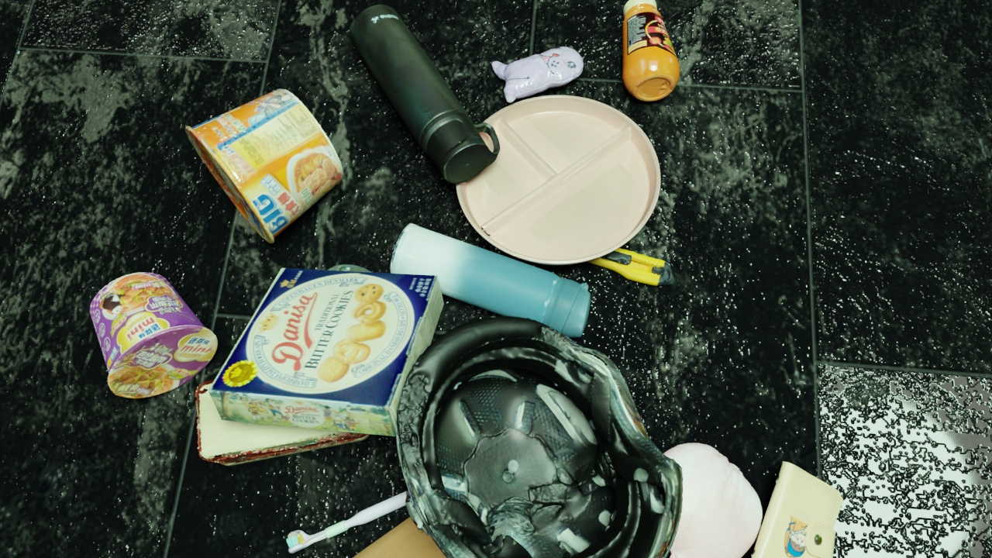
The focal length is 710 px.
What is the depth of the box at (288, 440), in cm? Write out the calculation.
Opposite edges: (198, 385), (359, 440)
Real size across the line of sight ~ 17.6 cm
Size in pixels = sqrt((359 - 198)**2 + (440 - 385)**2) = 170 px
Depth = focal length * real size / size in pixels = 710 * 17.6 / 170 = 73.5 cm
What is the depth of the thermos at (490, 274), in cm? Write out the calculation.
Opposite edges: (394, 247), (588, 315)
Real size across the line of sight ~ 22.3 cm
Size in pixels = sqrt((588 - 394)**2 + (315 - 247)**2) = 206 px
Depth = focal length * real size / size in pixels = 710 * 22.3 / 206 = 76.9 cm
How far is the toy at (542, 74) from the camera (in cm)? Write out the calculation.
Opposite edges: (504, 85), (583, 59)
Real size across the line of sight ~ 10.1 cm
Size in pixels = sqrt((583 - 504)**2 + (85 - 59)**2) = 83 px
Depth = focal length * real size / size in pixels = 710 * 10.1 / 83 = 86.4 cm
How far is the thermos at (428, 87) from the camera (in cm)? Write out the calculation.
Opposite edges: (362, 11), (482, 171)
Real size across the line of sight ~ 23.4 cm
Size in pixels = sqrt((482 - 362)**2 + (171 - 11)**2) = 200 px
Depth = focal length * real size / size in pixels = 710 * 23.4 / 200 = 83.1 cm
